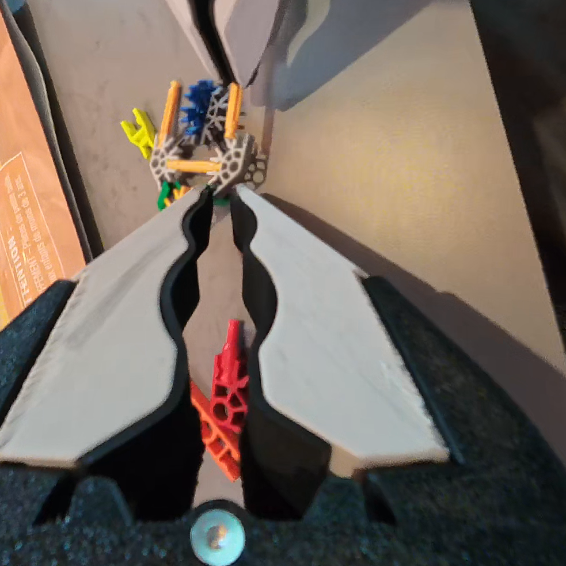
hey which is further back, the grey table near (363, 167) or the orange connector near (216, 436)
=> The orange connector.
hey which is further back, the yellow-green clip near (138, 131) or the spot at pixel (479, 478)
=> The yellow-green clip near (138, 131).
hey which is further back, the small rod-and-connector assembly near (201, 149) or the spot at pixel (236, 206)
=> The small rod-and-connector assembly near (201, 149).
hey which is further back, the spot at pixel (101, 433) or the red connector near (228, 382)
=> The red connector near (228, 382).
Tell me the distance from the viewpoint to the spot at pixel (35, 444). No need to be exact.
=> 6 cm.
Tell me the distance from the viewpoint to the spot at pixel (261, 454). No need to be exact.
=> 8 cm.
